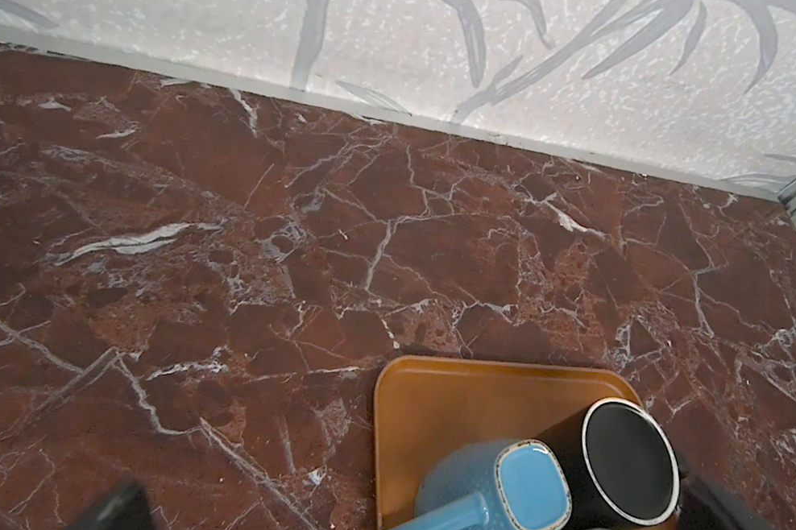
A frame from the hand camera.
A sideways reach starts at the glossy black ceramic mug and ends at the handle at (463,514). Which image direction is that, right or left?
Left.
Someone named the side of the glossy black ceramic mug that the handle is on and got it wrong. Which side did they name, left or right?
Right.
